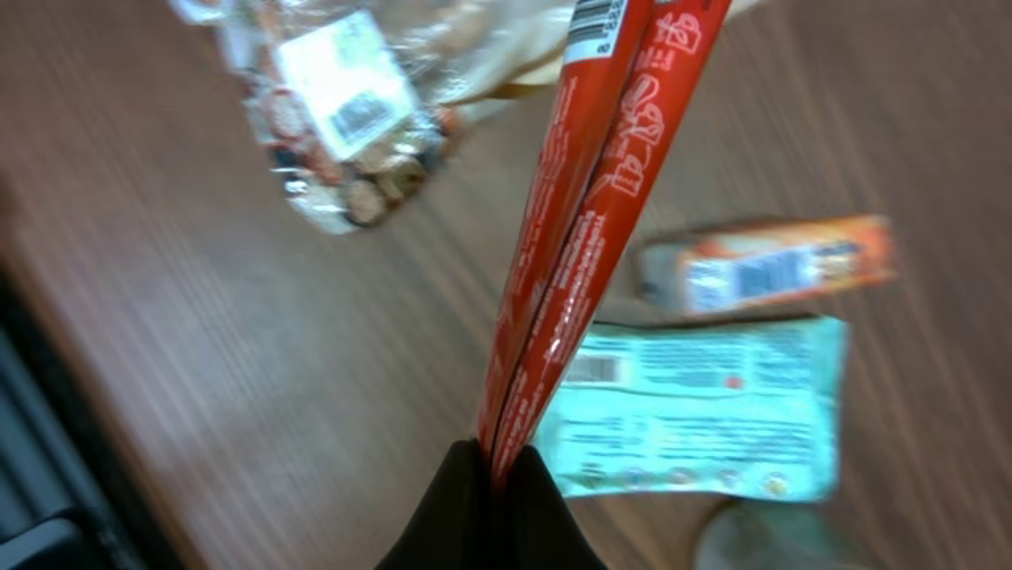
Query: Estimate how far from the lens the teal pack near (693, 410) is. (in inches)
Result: The camera is 8.4 in from the teal pack near (693, 410).
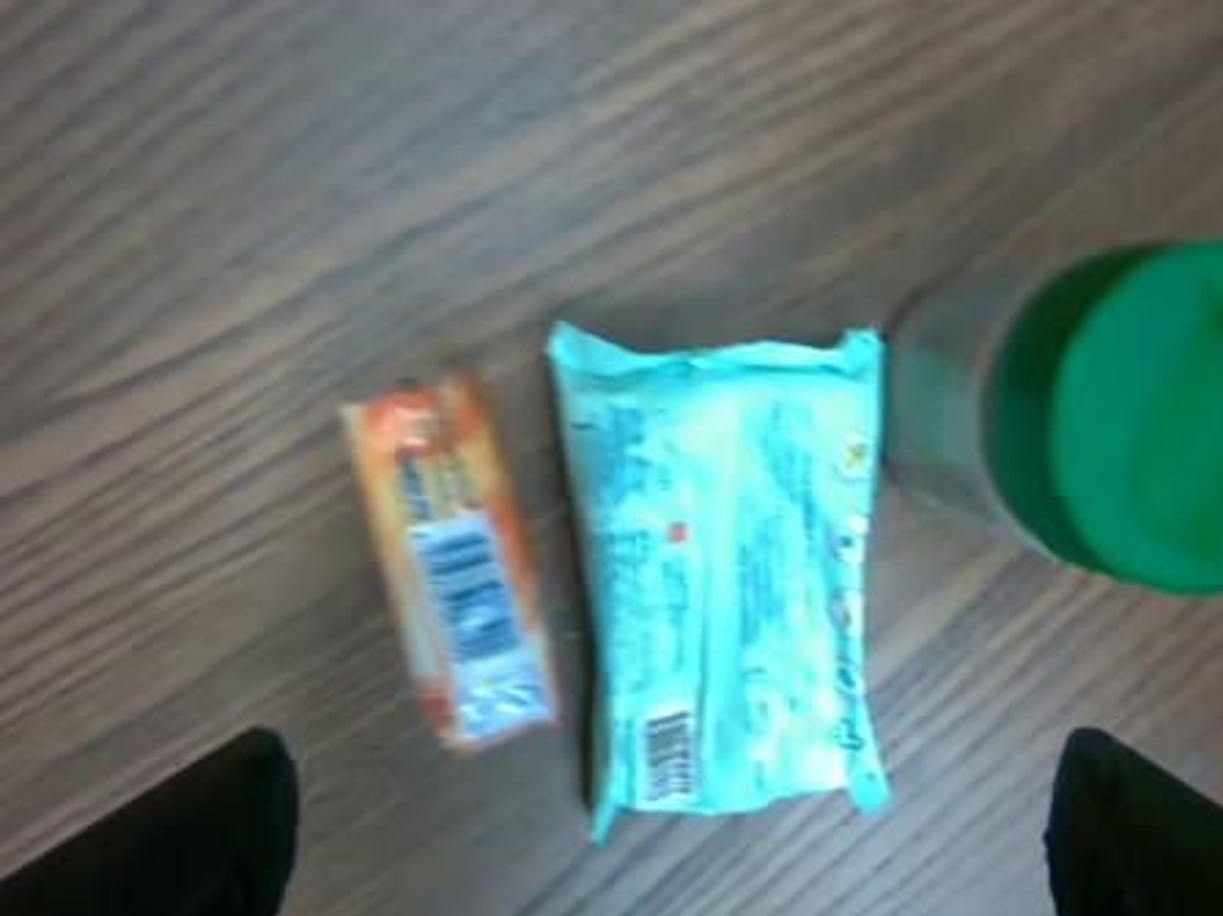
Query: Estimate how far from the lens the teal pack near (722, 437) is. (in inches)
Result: The camera is 8.1 in from the teal pack near (722, 437).
